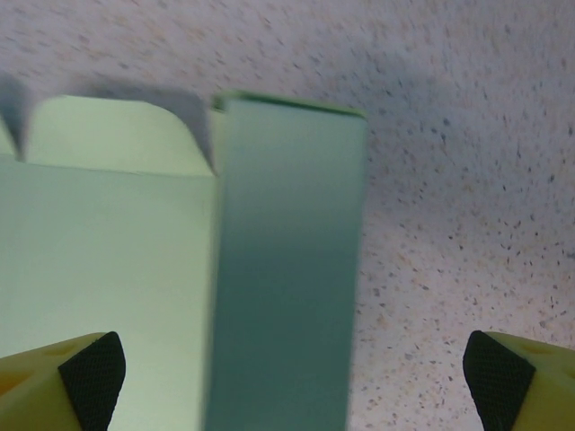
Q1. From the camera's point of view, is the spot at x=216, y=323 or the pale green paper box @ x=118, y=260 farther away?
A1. The pale green paper box @ x=118, y=260.

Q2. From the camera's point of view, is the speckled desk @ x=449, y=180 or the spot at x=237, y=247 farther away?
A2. The speckled desk @ x=449, y=180.

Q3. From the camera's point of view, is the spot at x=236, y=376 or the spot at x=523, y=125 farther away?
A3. The spot at x=523, y=125.

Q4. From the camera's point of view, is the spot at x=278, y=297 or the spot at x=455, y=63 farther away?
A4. The spot at x=455, y=63.

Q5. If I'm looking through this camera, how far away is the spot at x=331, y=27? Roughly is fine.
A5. 199 mm.

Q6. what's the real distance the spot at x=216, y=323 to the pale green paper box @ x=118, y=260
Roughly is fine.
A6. 115 mm.

